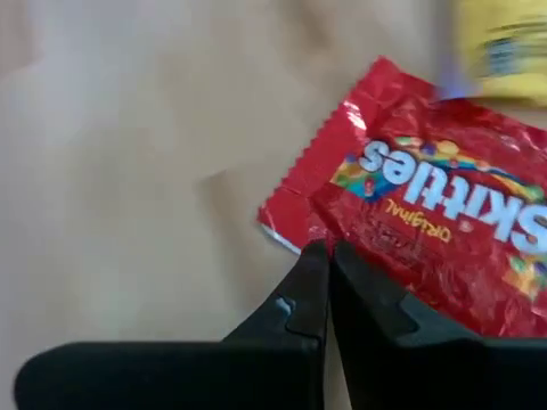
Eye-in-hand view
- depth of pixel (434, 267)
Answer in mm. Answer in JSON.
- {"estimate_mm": 95}
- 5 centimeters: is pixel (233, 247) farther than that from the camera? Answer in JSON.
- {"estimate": true}
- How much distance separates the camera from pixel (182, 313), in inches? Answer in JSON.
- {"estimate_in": 4.1}
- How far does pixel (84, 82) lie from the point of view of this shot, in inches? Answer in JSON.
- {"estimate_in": 5.3}
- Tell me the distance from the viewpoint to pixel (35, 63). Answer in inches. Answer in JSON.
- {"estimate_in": 5.6}
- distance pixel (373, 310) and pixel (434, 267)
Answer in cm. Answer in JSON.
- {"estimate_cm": 3.6}
